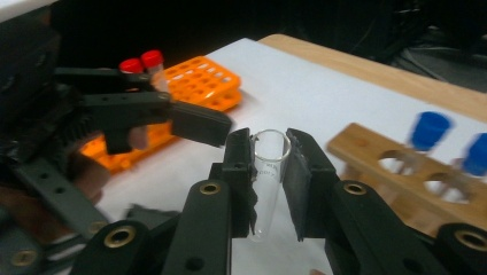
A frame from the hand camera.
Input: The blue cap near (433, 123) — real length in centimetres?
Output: 2.2 cm.
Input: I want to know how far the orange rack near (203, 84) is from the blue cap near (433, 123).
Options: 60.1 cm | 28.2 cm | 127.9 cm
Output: 28.2 cm
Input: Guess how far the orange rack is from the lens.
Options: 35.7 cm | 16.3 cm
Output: 35.7 cm
